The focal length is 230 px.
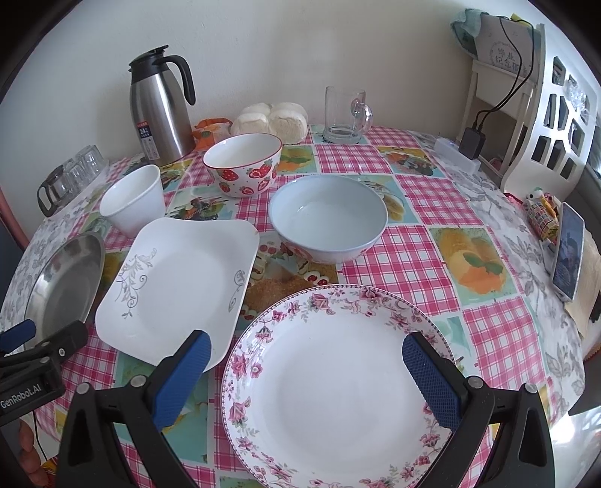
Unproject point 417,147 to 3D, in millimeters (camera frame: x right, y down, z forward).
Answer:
(255, -266, 430)

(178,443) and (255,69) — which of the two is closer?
(178,443)

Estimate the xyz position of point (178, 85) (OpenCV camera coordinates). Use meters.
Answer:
(-0.269, -0.382, 0.324)

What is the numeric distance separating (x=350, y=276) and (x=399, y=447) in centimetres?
17.2

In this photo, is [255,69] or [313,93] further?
[313,93]

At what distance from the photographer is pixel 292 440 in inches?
5.43

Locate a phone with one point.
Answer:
(567, 255)

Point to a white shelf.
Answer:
[541,101]

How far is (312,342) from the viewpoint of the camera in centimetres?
18.6

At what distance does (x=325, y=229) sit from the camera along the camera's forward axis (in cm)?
24.0

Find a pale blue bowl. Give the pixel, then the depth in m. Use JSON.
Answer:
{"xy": [328, 222], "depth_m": 0.245}

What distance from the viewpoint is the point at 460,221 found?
0.284 metres

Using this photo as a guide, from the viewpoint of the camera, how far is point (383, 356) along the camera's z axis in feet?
0.580

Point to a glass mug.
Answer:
[346, 112]

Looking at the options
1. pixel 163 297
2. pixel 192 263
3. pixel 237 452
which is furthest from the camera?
pixel 192 263

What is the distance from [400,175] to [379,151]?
95mm

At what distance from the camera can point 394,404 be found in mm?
152

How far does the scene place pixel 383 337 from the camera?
0.609 feet

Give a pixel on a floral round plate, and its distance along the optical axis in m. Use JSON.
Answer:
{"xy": [334, 386], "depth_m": 0.165}

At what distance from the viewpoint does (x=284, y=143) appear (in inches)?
16.25

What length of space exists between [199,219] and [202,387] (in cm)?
21.7

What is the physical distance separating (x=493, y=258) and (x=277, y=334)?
29.8cm
